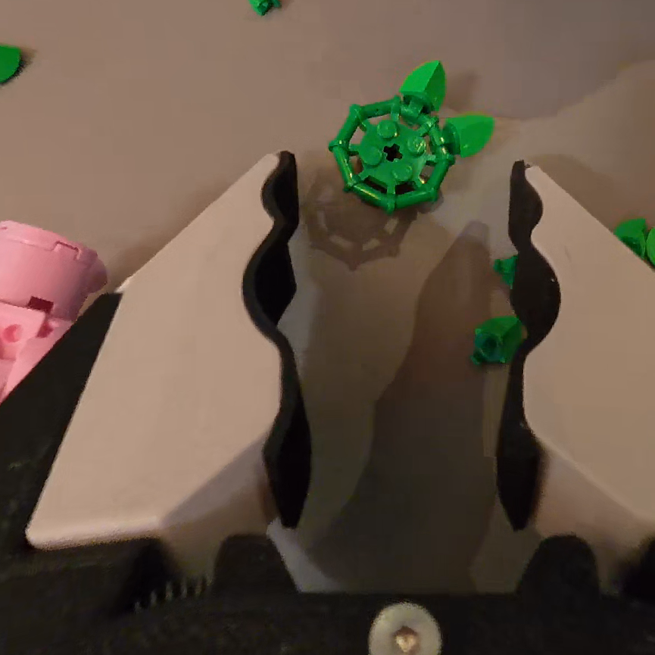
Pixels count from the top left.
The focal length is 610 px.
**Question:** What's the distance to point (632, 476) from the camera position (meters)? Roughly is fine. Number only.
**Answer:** 0.07

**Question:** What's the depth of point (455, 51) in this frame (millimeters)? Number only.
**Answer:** 165

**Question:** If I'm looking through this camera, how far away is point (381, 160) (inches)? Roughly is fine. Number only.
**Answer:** 5

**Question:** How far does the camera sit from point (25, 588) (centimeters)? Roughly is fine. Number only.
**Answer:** 7

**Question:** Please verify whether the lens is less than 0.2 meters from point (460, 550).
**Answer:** Yes.

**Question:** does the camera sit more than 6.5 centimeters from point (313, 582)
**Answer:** Yes.

